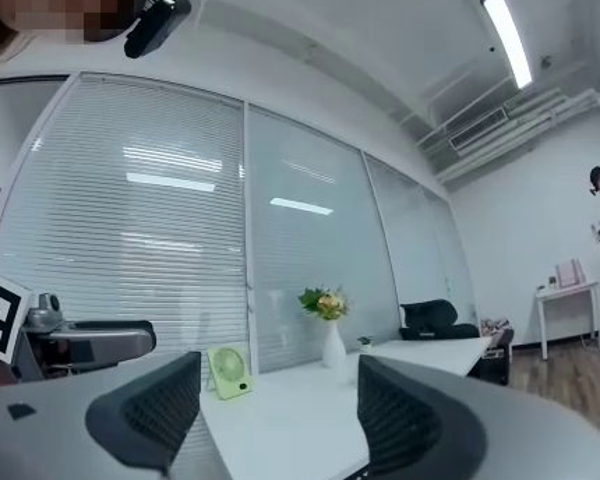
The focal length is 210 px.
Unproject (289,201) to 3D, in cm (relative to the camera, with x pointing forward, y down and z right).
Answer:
(115.3, -21.1, -5.5)

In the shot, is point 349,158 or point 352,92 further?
point 352,92

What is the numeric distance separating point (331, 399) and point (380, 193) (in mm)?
1624

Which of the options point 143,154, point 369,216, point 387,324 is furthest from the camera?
point 369,216

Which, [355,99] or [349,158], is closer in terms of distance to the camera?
[349,158]

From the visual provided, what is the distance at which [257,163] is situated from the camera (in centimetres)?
112.3

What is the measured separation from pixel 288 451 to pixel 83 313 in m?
0.763

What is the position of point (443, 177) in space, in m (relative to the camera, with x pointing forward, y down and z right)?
(2.962, -0.972, 2.214)

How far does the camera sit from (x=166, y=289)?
2.214 feet

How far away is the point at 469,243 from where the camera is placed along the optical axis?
2.740 meters

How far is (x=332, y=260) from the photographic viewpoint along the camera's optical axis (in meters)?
1.181

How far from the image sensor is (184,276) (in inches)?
28.65

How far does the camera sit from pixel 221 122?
3.602 ft

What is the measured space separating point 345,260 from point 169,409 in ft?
4.025

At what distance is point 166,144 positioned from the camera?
865 millimetres

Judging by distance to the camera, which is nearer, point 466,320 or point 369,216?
point 369,216

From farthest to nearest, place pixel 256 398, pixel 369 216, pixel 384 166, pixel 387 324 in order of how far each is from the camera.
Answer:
pixel 384 166, pixel 369 216, pixel 387 324, pixel 256 398

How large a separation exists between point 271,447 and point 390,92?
10.533ft

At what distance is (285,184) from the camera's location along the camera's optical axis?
1.179 metres

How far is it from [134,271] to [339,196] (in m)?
1.240

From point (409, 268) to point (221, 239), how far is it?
56.91 inches

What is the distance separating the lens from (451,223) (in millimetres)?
2740

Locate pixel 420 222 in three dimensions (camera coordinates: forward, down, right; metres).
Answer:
(2.056, -0.189, 1.236)
